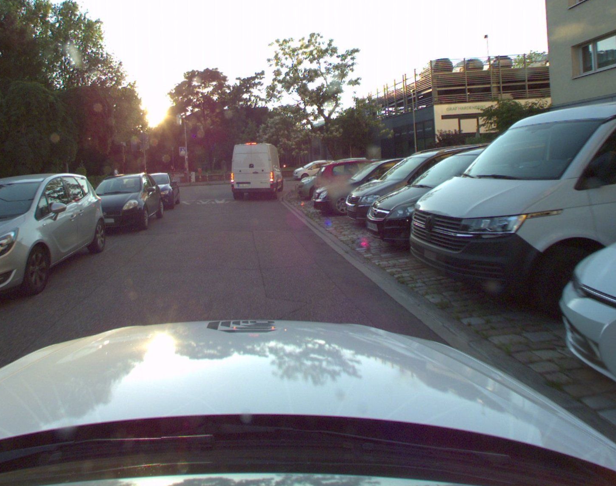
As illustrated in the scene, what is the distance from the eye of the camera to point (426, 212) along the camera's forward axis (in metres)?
5.09

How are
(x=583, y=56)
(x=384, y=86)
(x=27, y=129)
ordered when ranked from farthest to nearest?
(x=384, y=86) → (x=583, y=56) → (x=27, y=129)

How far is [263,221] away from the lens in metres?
11.6

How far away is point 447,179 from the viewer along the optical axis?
5582 millimetres

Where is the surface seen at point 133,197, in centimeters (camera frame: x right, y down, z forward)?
(-444, -107, 990)

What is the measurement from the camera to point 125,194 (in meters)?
10.1

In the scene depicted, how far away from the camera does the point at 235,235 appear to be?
30.7 ft

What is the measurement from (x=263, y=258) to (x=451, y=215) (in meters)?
3.40

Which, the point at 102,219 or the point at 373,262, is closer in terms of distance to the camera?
the point at 373,262

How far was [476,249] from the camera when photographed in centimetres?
444

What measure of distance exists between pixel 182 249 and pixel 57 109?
12.4 m

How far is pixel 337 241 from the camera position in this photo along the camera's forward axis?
8982 mm

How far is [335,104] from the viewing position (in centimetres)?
3749

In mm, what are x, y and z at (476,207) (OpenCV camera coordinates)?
(1636, -385, 4483)

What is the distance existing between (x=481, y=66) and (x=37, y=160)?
38015 millimetres

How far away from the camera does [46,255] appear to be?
17.5ft

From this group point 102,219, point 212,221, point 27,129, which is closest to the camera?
point 102,219

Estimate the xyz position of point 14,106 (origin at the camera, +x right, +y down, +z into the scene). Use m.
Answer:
(-11.56, -5.14, 13.96)

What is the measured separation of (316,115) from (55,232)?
3635cm

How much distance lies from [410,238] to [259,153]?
44.0ft

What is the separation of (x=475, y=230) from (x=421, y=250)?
0.80 m

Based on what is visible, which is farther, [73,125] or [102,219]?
[73,125]

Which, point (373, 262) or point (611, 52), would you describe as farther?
point (611, 52)
